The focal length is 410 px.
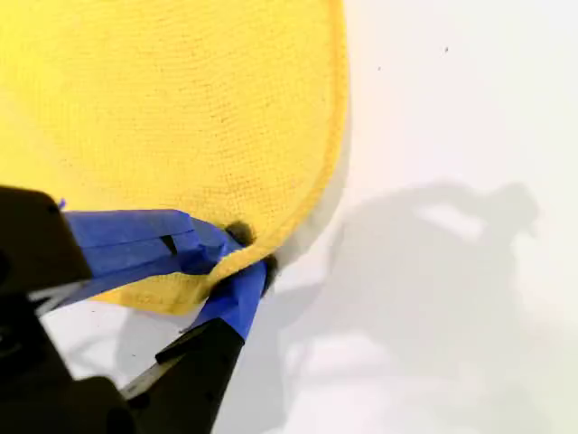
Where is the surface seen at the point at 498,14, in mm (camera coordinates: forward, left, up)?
(112, -56, 55)

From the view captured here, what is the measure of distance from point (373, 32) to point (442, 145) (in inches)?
1.58

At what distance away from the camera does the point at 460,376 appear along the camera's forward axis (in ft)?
0.43

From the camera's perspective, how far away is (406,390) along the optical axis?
140mm

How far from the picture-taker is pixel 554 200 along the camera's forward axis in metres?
0.11

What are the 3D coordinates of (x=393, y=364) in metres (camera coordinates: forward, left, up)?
(0.140, -0.034, -0.051)

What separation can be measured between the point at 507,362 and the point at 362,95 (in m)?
0.09

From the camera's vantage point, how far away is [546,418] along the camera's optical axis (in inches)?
4.93

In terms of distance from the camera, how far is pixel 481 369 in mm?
130

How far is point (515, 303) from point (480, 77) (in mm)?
67

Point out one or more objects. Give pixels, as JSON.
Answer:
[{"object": "rounded hem", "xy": [312, 202]}]

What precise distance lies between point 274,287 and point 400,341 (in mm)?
48

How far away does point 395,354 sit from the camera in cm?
13.9

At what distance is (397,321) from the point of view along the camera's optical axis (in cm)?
13.7

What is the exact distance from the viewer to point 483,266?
12.4 centimetres
